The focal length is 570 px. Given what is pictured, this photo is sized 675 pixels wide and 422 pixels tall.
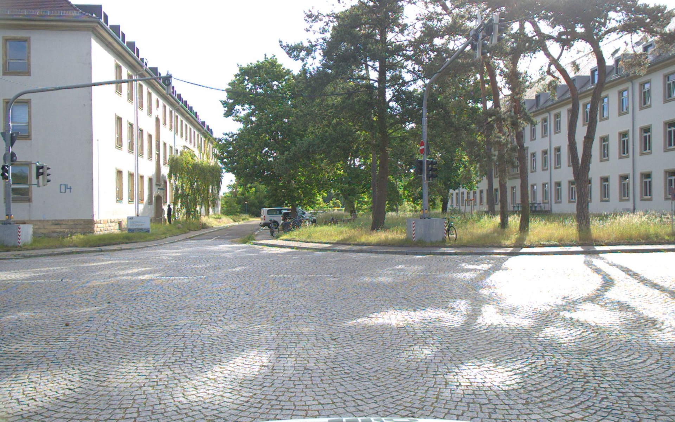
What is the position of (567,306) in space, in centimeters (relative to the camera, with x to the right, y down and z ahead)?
(363, 153, 917)

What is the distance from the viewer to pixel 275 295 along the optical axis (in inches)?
408

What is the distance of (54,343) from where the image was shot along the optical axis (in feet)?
22.4

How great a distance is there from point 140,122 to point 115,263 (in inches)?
1154

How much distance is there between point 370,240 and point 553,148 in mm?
42596

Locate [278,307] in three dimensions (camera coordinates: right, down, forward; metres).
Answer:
(-1.03, 1.53, 9.11)

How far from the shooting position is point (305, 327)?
769 cm

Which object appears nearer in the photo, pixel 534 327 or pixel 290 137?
pixel 534 327

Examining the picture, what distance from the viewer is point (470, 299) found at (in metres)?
9.88

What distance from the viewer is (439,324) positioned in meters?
7.71

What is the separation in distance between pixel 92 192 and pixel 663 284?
30.4 m

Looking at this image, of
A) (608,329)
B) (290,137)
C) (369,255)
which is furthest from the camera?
(290,137)

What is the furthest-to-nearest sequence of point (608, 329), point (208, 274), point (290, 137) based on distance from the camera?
1. point (290, 137)
2. point (208, 274)
3. point (608, 329)

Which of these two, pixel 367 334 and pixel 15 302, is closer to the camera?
pixel 367 334

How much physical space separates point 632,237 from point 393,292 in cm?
1649

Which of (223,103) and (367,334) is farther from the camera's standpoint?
(223,103)

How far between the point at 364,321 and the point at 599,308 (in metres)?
3.88

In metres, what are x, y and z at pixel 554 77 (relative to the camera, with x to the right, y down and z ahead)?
(8.13, -4.75, 21.82)

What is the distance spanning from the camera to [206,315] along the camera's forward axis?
27.6 feet

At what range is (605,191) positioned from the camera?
52.2 metres

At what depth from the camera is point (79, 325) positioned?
7850 mm

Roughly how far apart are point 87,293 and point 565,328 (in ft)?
28.5

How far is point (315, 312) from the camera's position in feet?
28.7
